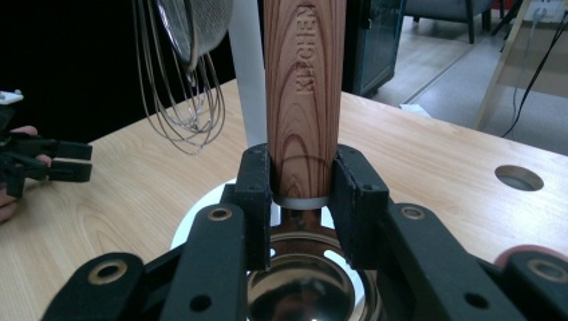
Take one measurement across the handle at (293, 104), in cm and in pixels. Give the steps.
Actual size: about 2.3 cm
Edges: (267, 104), (339, 104)
Size in the image = 339 - 267 = 72 px
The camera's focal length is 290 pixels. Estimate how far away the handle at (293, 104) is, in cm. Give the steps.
Distance = focal length * actual size / size in the image = 290 * 2.3 / 72 = 9.3 cm
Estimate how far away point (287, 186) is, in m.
0.095
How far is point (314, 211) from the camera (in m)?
0.095
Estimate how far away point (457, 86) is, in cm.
204.8
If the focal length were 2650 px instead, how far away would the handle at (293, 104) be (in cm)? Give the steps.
Distance = focal length * actual size / size in the image = 2650 * 2.3 / 72 = 84.7 cm
